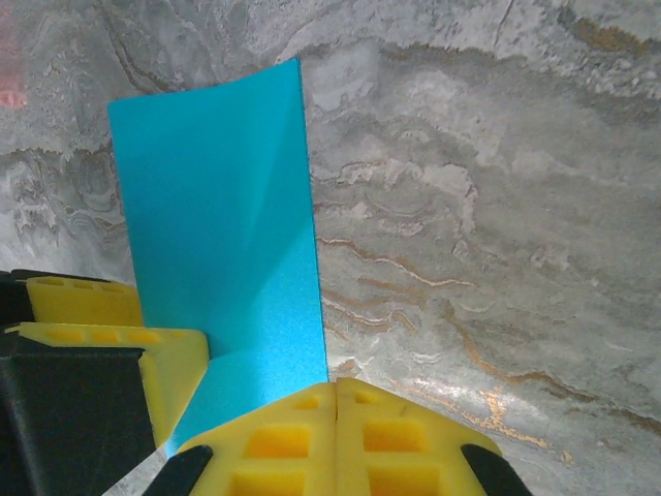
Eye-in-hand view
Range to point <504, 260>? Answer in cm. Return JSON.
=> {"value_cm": 9.4}
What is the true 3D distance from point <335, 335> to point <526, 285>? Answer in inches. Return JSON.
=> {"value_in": 2.4}
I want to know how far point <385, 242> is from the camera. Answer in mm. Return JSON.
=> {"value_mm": 114}
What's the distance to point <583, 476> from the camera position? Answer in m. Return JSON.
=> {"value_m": 0.091}
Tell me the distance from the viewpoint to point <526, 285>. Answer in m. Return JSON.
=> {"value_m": 0.092}
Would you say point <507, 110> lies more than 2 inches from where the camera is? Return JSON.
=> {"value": true}
